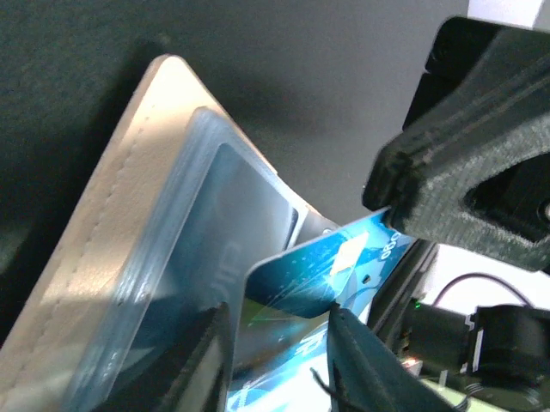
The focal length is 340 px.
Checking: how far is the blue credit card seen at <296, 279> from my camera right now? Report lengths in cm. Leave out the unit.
8.2

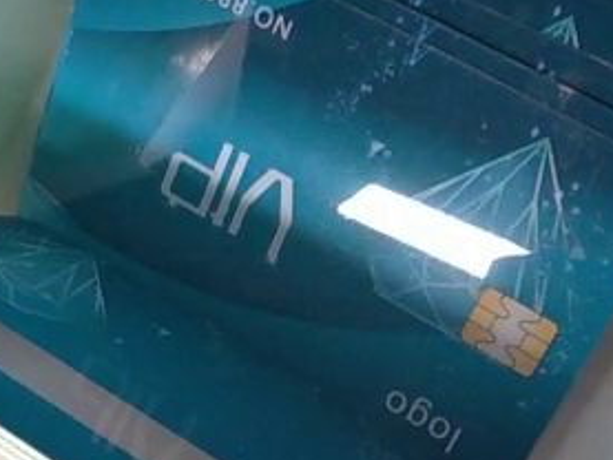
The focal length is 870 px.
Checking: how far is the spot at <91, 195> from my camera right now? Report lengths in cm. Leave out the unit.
13.1

